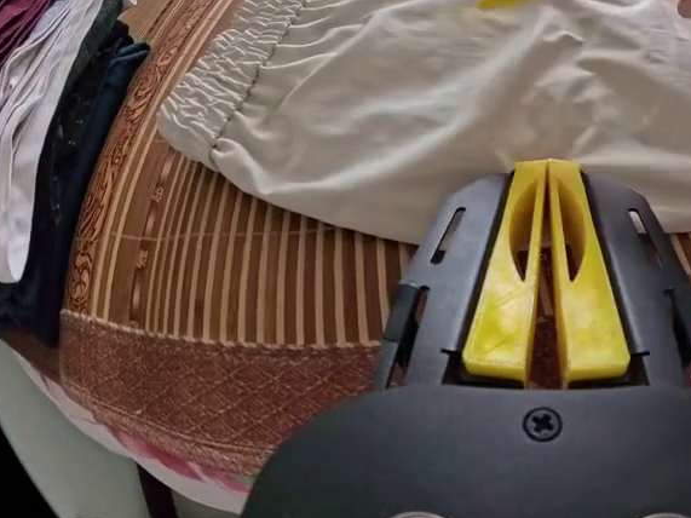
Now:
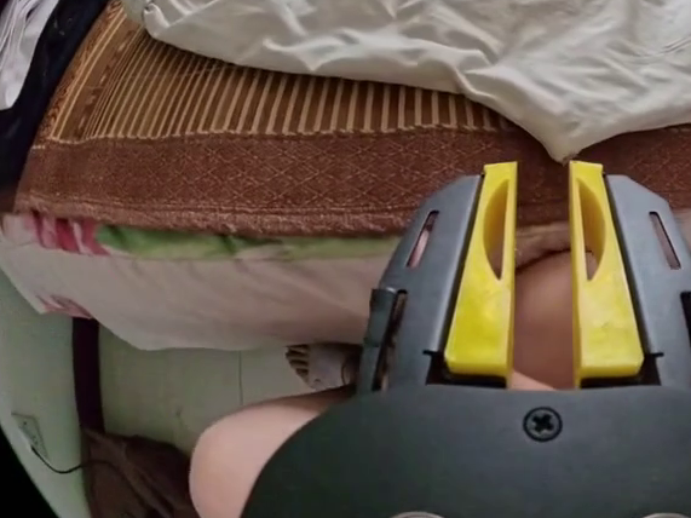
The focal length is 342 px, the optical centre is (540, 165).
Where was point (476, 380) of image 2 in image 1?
on the gripper
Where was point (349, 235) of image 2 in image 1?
hidden
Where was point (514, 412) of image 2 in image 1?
on the gripper
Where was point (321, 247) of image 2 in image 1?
hidden
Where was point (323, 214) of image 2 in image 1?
hidden
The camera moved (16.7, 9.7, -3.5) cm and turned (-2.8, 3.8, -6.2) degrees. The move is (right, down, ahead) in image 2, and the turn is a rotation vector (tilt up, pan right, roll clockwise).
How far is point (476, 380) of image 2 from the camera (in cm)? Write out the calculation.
In image 1: it moves with the camera, so can't triangulate
Depth ≈ 6.2 cm
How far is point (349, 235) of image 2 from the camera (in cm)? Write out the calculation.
In image 1: hidden, so can't triangulate
Depth ≈ 19.8 cm
